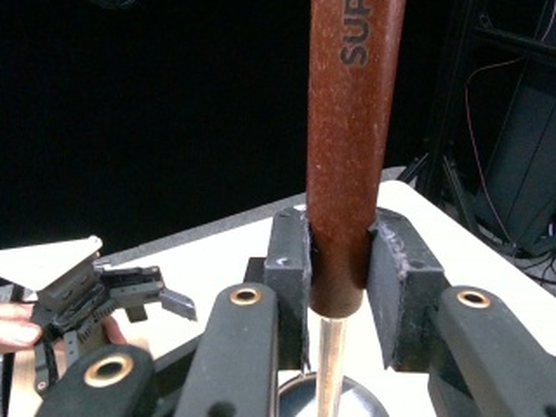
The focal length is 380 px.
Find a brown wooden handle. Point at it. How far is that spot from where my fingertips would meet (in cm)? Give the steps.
Where the fingertips would meet: pixel (329, 237), depth ≈ 11.2 cm
Brown wooden handle: pixel (355, 25), depth ≈ 6.9 cm
Forward = object depth - fingertip depth = 6.9 - 11.2 = -4.3 cm
Right of the fingertips ≈ 0.1 cm
Down from the fingertips ≈ -4.2 cm
Distance = √(forward² + right² + down²) = √((-4.3)² + 0.1² + (-4.2)²) = 6.0 cm
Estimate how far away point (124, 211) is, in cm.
89.2
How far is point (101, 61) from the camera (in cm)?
71.5
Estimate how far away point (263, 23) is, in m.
0.814
